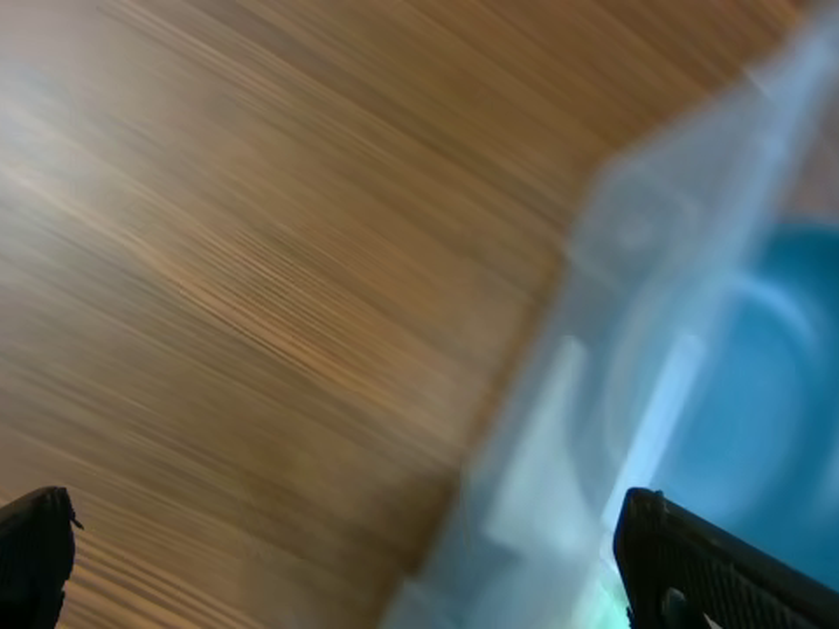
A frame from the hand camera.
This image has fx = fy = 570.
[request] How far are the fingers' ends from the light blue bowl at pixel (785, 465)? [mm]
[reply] 350 millimetres
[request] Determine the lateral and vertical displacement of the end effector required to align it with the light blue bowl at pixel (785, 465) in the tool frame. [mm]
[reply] right: 255 millimetres and down: 151 millimetres
